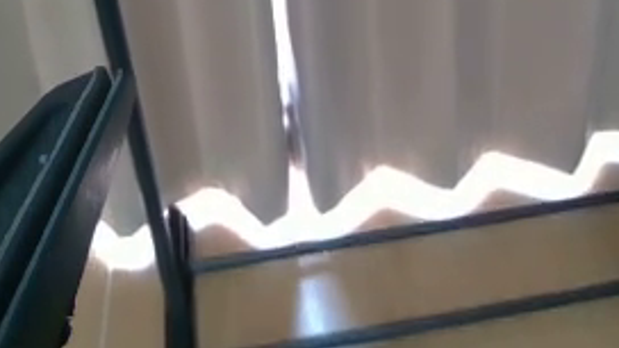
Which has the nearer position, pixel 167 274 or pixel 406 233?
pixel 167 274

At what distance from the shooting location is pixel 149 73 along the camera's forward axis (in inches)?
38.65

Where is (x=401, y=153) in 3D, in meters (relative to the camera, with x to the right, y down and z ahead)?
(0.141, -0.033, 1.120)

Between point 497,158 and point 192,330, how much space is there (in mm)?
530

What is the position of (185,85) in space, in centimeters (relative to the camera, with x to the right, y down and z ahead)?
(-16.7, -12.3, 102.3)

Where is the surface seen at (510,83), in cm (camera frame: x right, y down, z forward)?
(29.6, -13.4, 107.2)

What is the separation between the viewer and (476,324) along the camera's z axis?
0.963 meters

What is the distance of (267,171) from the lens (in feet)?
3.490

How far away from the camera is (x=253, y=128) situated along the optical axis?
3.348 feet

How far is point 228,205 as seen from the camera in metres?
1.130

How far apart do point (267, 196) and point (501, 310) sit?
36.1 cm

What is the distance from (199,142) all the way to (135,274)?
0.672 feet

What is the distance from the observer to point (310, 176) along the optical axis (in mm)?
1076

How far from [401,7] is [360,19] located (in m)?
0.056

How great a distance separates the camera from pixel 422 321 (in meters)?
0.966

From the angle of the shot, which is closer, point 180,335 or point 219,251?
point 180,335

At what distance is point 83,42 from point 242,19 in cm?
19.2

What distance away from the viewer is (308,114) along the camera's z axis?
39.87 inches

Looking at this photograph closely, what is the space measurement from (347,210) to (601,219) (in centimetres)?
37.5

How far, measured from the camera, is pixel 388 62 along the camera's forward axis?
102.1cm
